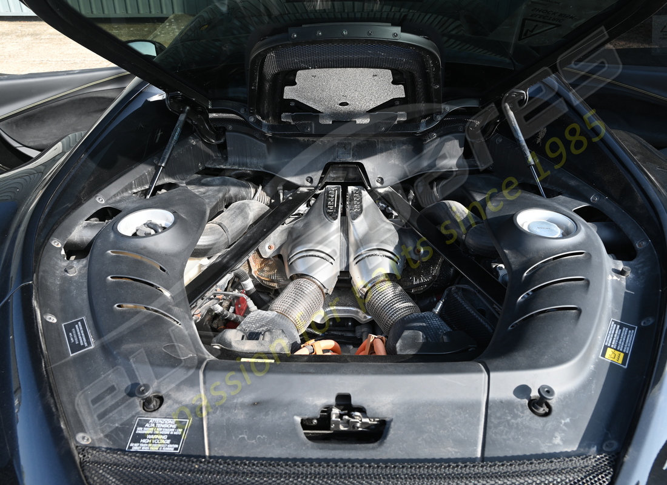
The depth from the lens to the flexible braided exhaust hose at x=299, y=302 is 1.46 m.
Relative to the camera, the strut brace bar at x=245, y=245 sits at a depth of 1.52 m.
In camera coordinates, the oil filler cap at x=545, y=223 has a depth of 1.41 m.
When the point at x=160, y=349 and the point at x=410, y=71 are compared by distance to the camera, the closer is the point at x=160, y=349.
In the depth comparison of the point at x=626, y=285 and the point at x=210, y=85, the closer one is the point at x=626, y=285.
